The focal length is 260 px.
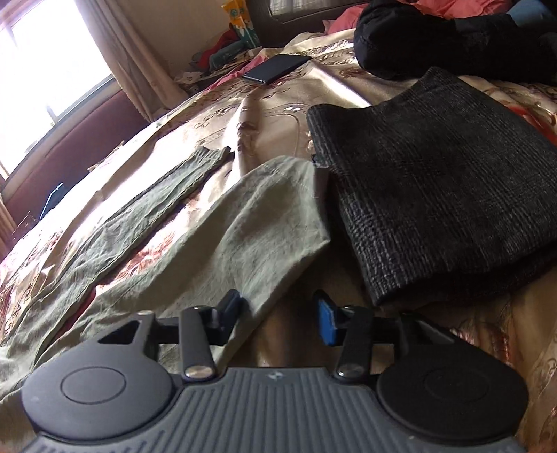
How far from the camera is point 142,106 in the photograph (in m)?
1.550

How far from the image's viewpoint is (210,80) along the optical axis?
1.390 m

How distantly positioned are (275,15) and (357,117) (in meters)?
1.199

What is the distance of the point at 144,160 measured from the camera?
0.503 meters

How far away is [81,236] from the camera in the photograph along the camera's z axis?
390 mm

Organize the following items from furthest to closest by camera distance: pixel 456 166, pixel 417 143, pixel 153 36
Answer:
pixel 153 36, pixel 417 143, pixel 456 166

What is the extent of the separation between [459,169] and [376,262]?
0.306ft

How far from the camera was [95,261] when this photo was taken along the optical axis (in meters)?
0.269

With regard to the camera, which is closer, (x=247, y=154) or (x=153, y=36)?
(x=247, y=154)

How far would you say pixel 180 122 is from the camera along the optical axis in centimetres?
58.2

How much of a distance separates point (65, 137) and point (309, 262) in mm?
2221

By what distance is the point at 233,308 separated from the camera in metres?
0.121

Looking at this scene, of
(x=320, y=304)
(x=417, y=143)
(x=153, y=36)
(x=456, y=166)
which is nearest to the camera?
(x=320, y=304)

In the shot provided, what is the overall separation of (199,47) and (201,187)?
1.882m

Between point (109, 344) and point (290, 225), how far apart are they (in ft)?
0.415

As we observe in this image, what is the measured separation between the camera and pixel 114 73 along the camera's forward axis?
4.422 ft

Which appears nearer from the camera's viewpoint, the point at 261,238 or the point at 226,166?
the point at 261,238

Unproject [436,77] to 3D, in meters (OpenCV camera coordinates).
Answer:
(0.165, -0.159, 0.190)

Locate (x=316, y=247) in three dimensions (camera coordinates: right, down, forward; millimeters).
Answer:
(24, 8, 148)

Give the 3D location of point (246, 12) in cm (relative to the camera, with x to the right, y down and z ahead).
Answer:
(-16.7, -132.0, 111.8)

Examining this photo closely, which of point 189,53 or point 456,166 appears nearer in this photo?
point 456,166

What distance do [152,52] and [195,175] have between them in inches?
74.95

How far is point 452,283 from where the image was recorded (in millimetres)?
98
